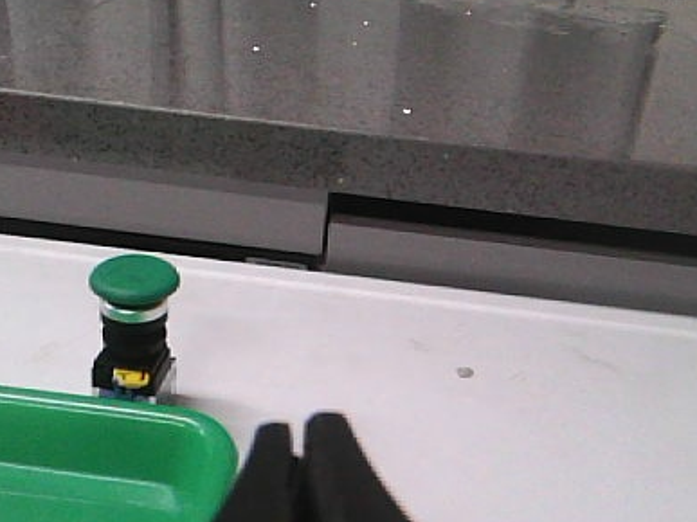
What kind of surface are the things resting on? A plain white tabletop.
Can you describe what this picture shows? A green mushroom-style push button stands on a white surface beside a green tray, with a speckled grey counter behind and dark gripper tips at the bottom edge.
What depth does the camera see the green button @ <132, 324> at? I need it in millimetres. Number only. 373
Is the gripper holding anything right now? No, it looks empty.
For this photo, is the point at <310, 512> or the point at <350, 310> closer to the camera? point at <310, 512>
